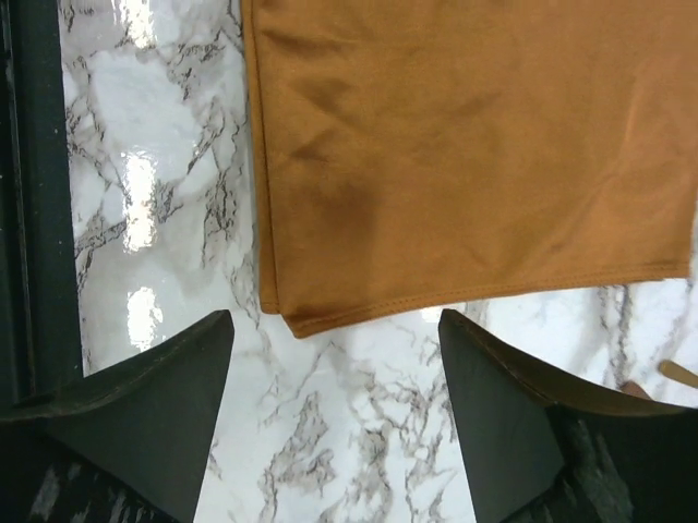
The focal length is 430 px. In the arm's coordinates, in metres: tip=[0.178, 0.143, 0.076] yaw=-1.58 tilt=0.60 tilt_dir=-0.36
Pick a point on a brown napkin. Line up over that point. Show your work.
Brown napkin: pixel (454, 151)
Spot straight below the gripper: (309, 266)
Gap right in the picture ≈ 0.074 m
Gap up in the picture ≈ 0.052 m
Picture right, in the arm's axes = (cos(yaw), sin(yaw)) = (cos(-1.58), sin(-1.58)) = (-0.009, -1.000)
Picture up, in the arm's axes = (-sin(yaw), cos(yaw)) = (1.000, -0.009)
Move = gap right × picture right + gap up × picture up = 0.074 × (-0.009, -1.000) + 0.052 × (1.000, -0.009) = (0.051, -0.074) m
Goal = tip + move = (0.178, 0.143) + (0.051, -0.074) = (0.229, 0.069) m
Distance to move = √(0.051² + (-0.074)²) = 0.090 m
Lined up to begin with (within 0.02 m)? 0.090 ≥ 0.02, so no
